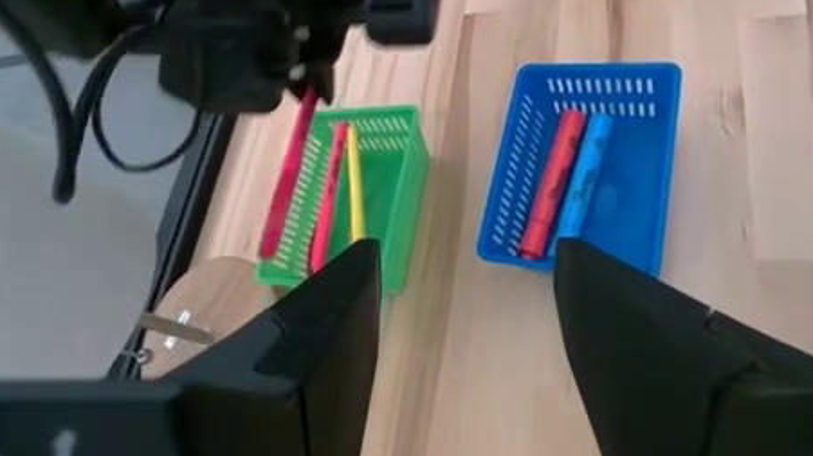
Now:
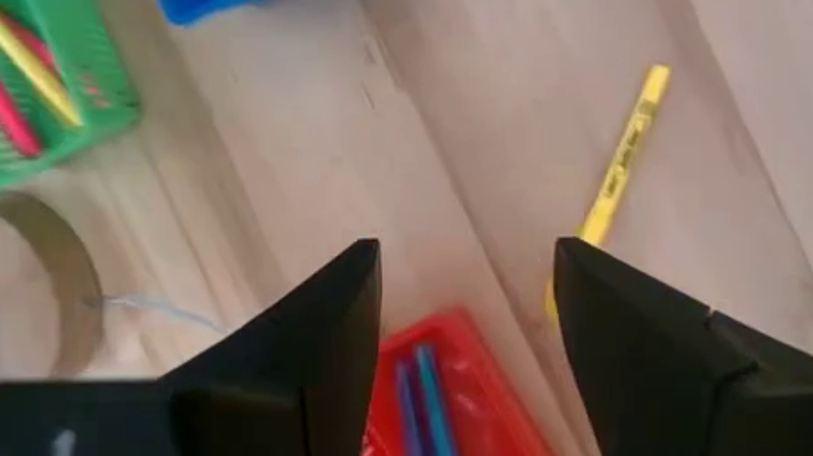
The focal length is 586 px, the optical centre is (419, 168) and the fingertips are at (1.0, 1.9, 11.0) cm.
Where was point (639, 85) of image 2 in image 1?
out of view
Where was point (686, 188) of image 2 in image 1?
out of view
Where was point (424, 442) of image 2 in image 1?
out of view
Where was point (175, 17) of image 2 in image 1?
[481, 249]
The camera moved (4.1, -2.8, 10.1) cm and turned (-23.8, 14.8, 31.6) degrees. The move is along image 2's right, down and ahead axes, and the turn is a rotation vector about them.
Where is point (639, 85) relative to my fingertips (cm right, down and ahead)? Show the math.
Match in image 1: out of view, so can't triangulate
Depth ≈ 27.9 cm
Right of the camera = (x − centre x) × depth / focal length = (639 − 419) × 27.9 / 586 = 10.5 cm
Down from the camera = (y − centre y) × depth / focal length = (85 − 168) × 27.9 / 586 = -4.0 cm
From the fingertips = (right, down, depth) − fingertips = (10.5, -4.0, 27.9) − (1.0, 1.9, 11.0) = (9.5, -5.9, 16.9) cm
If I closed now, would that point be between the fingertips? no
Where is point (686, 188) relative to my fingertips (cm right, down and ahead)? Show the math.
Match in image 1: out of view, so can't triangulate
Depth ≈ 28.0 cm
Right of the camera = (x − centre x) × depth / focal length = (686 − 419) × 28.0 / 586 = 12.8 cm
Down from the camera = (y − centre y) × depth / focal length = (188 − 168) × 28.0 / 586 = 1.0 cm
From the fingertips = (right, down, depth) − fingertips = (12.8, 1.0, 28.0) − (1.0, 1.9, 11.0) = (11.8, -0.9, 17.0) cm
If I closed now, would that point be between the fingertips? no
